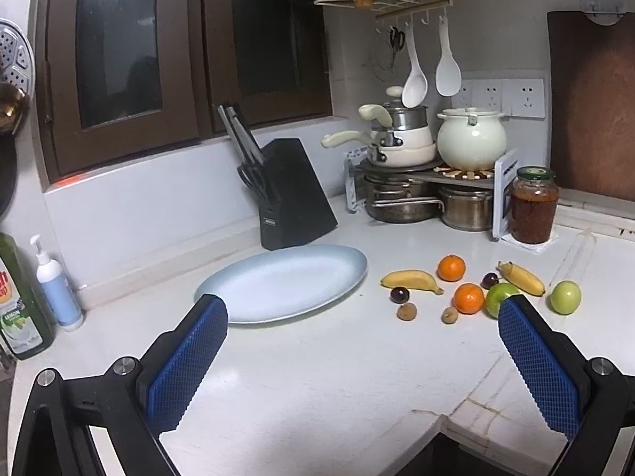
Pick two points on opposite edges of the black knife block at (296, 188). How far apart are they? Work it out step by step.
Physical size: about 14.0 cm
Edge pixels: (258, 205), (317, 179)
Size in the image = sqrt((317 - 258)^2 + (205 - 179)^2) = 64 px
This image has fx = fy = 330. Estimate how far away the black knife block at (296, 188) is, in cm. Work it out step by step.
Distance from the camera = focal length * physical size / size in the image = 330 * 14.0 / 64 = 72.2 cm
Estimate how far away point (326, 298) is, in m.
0.51
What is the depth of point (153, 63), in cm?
53.6
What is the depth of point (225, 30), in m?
0.66
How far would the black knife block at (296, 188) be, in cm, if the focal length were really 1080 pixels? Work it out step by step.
Distance from the camera = focal length * physical size / size in the image = 1080 * 14.0 / 64 = 236.2 cm
